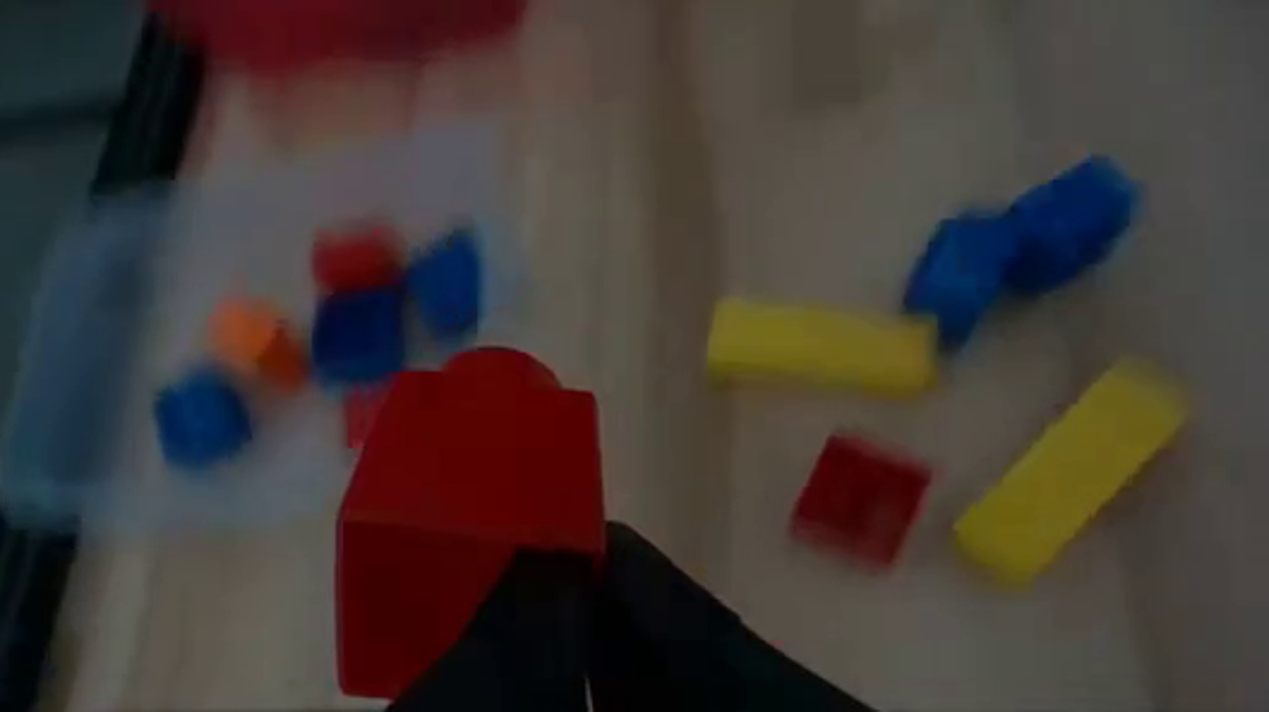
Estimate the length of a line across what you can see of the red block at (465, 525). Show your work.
True size ≈ 3.2 cm
Edges: (339, 525), (603, 525)
Apparent size = 603 - 339 = 264 px
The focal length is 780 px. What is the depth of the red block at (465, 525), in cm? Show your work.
Distance = focal length · true size / apparent size = 780 · 3.2 / 264 = 9.5 cm
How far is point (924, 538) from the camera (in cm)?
24.8
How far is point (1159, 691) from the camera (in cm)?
21.7
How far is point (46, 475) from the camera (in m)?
0.285
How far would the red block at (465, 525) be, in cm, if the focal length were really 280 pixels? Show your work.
Distance = focal length · true size / apparent size = 280 · 3.2 / 264 = 3.4 cm
